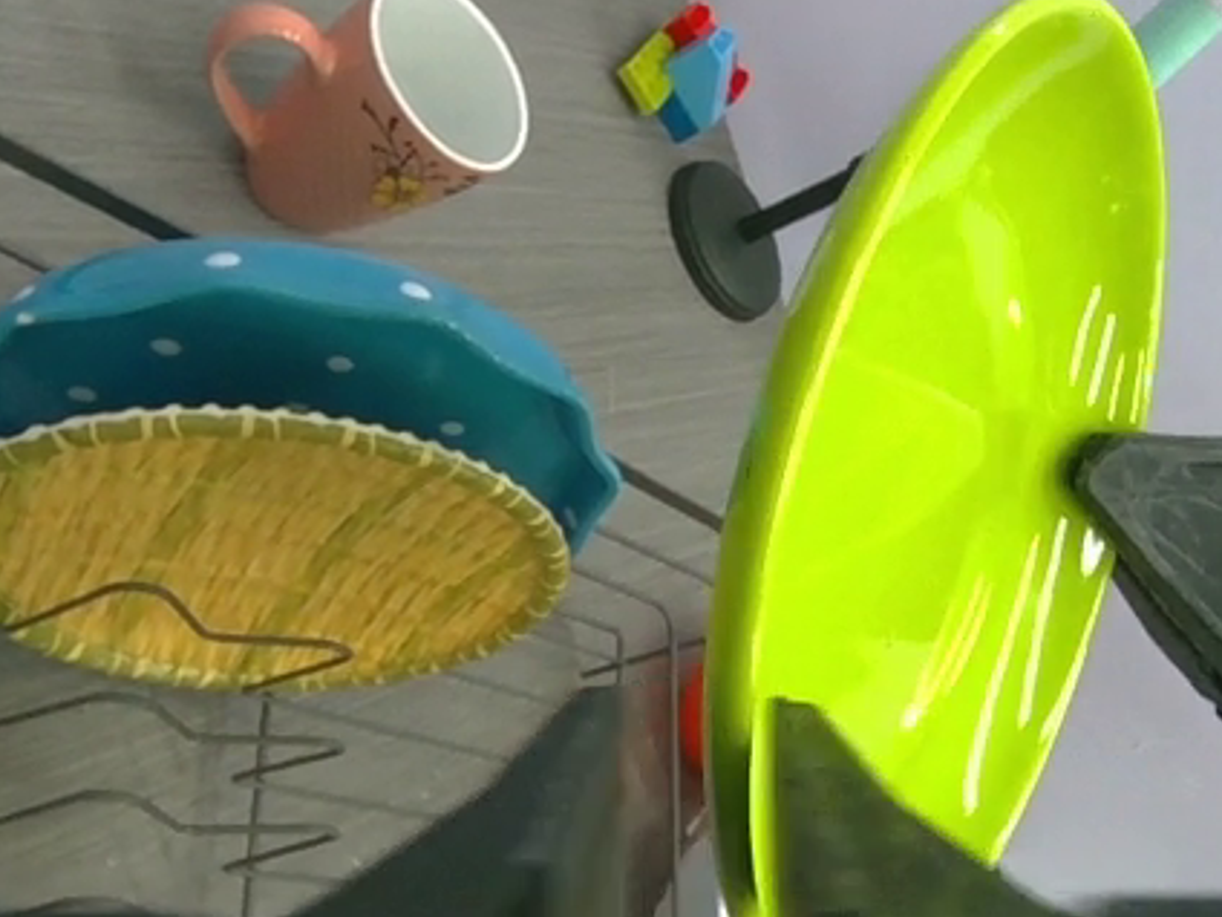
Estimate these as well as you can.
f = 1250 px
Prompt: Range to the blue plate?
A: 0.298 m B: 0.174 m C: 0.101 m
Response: A

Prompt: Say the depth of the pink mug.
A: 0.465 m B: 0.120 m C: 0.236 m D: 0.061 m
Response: A

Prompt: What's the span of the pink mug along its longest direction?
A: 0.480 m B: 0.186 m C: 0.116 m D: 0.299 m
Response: C

